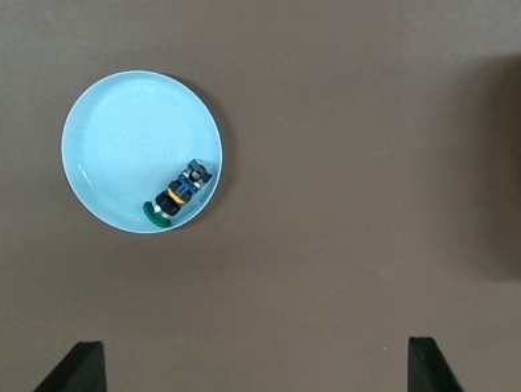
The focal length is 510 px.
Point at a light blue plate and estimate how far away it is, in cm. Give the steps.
Position in the image: (136, 125)
Edges: (61, 151), (221, 151)
Span in the image = 221 − 61 = 160 px
Physical span ≈ 18.6 cm
Depth = focal length × physical span / span in the image = 510 × 18.6 / 160 = 59.3 cm
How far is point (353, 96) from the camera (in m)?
0.569
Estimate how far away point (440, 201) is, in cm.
58.0
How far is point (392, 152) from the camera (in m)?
0.576
